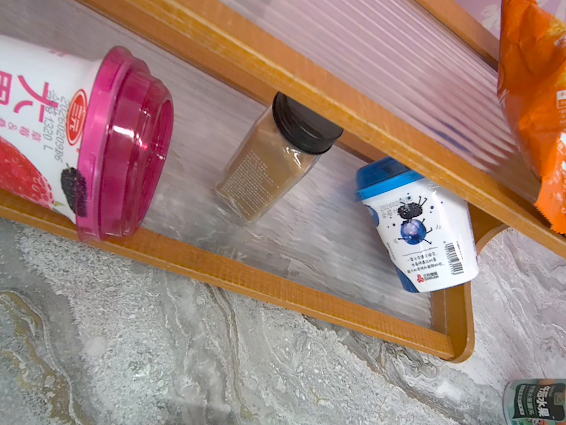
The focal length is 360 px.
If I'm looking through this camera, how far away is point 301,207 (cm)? 33.3 centimeters
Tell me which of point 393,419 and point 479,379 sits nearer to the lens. point 393,419
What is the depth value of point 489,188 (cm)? 20.1 centimeters
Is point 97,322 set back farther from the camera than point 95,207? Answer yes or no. yes
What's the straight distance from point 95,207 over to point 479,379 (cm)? 40.1 centimeters
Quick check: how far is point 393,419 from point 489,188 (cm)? 21.2 centimeters
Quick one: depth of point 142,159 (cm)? 18.6 centimeters
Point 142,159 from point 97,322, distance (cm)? 10.8 centimeters
